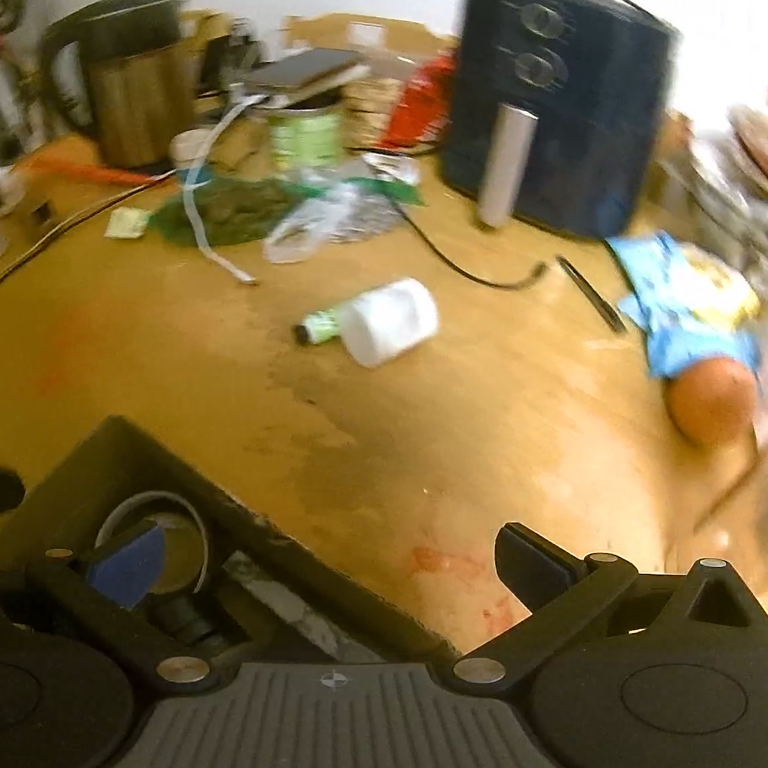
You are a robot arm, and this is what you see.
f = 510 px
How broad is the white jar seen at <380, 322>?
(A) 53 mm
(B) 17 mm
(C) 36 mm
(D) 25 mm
A
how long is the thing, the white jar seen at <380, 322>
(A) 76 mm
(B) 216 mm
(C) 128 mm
A
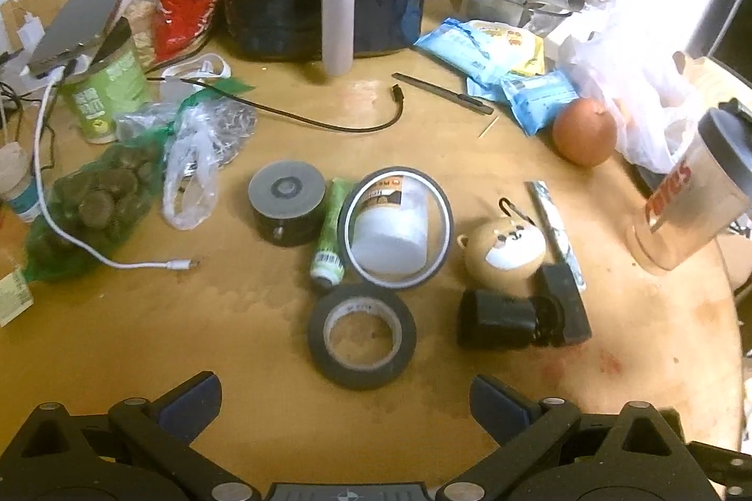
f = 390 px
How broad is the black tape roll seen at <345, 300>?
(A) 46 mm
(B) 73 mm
B
